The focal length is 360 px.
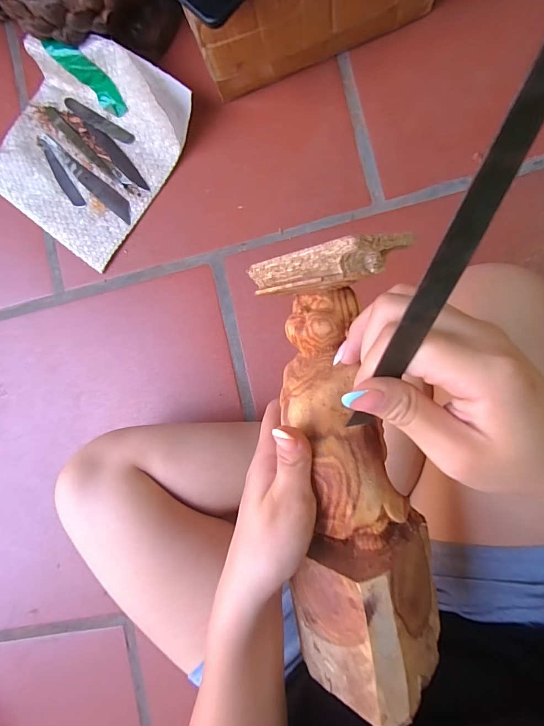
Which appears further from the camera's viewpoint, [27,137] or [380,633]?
[27,137]

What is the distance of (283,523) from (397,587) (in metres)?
0.08

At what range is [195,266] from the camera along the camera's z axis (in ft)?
1.85

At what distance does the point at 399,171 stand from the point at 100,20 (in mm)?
466

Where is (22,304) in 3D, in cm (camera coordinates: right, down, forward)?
(-40.8, -9.6, 59.8)

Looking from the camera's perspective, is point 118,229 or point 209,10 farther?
point 118,229

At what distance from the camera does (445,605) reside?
34.6cm

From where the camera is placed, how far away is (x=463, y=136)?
49.7 centimetres

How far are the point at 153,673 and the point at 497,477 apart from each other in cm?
64.6

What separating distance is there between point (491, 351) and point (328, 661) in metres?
0.24

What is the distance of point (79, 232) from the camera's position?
58.7 centimetres

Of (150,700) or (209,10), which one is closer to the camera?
(209,10)

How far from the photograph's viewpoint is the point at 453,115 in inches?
19.51

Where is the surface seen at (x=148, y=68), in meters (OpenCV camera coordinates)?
(-0.174, -0.416, 0.515)

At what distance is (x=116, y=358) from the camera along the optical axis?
57.8cm

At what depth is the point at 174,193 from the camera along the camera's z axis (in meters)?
0.57

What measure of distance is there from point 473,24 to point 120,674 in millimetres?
1079

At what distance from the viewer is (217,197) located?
1.845 ft

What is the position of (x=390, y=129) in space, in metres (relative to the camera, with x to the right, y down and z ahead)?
(0.172, -0.337, 0.527)

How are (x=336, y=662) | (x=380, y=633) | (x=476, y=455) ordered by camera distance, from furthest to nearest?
(x=336, y=662) > (x=380, y=633) > (x=476, y=455)

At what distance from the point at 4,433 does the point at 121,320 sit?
273 millimetres

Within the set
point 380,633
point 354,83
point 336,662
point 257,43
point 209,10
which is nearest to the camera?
point 380,633

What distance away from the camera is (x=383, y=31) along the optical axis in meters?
0.53
